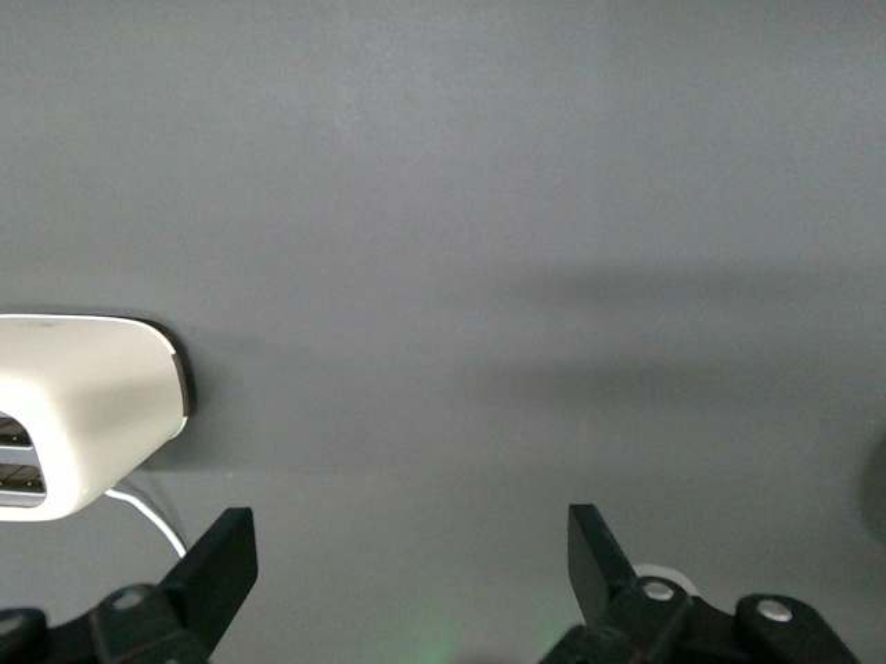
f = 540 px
Relative to the jaws, the side-to-side position of the toaster near <85, 422> is 27.8 cm to the left.
Along the gripper's pointing direction, the toaster near <85, 422> lies ahead of the fingertips by 25.6 cm.
